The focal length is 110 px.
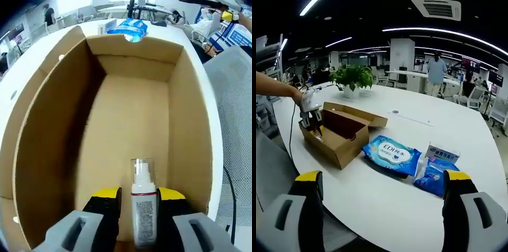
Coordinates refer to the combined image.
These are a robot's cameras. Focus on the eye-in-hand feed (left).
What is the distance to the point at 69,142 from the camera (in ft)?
0.469

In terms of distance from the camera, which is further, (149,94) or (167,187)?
(149,94)

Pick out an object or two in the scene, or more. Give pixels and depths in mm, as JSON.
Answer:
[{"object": "white label", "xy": [142, 210], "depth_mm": 77}, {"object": "open brown cardboard shoe box", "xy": [45, 131], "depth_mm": 99}]

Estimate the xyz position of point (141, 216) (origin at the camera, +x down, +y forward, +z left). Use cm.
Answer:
(8.0, 7.4, -1.1)

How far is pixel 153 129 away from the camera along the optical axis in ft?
0.521

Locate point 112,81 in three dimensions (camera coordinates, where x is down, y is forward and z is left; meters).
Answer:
(-0.083, 0.194, 0.026)

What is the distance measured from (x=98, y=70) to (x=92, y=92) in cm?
4.8

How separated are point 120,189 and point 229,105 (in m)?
0.302

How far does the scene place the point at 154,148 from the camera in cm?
14.8

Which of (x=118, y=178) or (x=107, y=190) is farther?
(x=118, y=178)

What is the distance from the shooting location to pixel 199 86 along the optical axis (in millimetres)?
80

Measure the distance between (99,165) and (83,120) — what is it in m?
0.072

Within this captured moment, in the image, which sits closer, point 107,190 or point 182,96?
point 107,190

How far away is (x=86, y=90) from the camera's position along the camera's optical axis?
173mm

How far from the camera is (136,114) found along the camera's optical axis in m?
0.167

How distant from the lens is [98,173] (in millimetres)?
134

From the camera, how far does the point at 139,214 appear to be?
0.247 ft

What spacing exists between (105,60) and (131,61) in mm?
46
